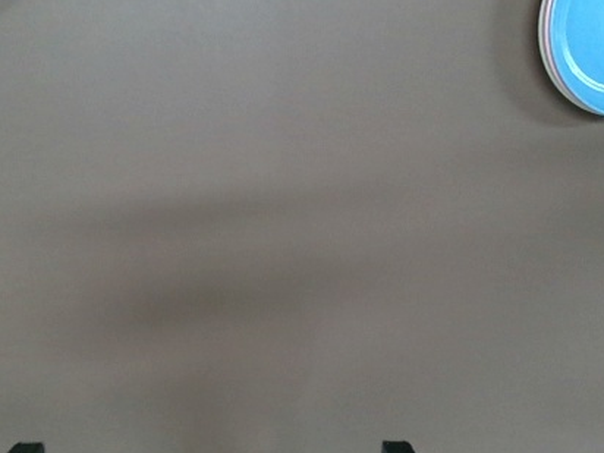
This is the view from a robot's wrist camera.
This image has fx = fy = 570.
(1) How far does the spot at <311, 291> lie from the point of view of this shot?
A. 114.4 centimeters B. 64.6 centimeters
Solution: B
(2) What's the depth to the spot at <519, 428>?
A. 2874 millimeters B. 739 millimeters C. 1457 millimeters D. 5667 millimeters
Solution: B
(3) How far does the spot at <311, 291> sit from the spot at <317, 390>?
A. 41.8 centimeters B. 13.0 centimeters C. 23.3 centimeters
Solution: B
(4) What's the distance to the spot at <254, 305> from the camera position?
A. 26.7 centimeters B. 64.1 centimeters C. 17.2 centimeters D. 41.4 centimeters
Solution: B
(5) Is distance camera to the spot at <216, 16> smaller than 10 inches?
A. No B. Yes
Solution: A
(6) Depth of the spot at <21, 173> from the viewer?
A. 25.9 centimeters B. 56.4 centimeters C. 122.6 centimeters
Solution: B
